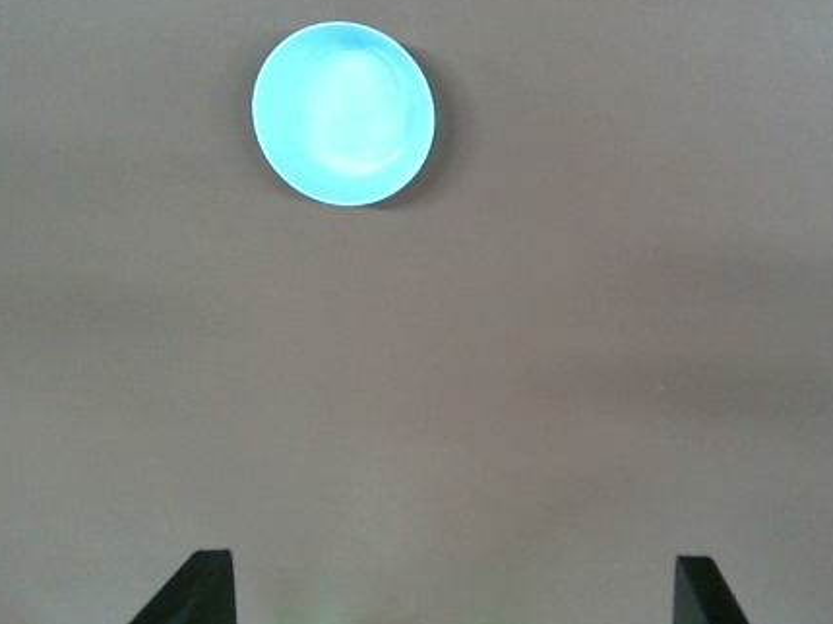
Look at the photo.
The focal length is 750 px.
the blue bowl at (x=345, y=113) relative to gripper	left 10.4 centimetres, up 14.9 centimetres, forward 39.4 centimetres
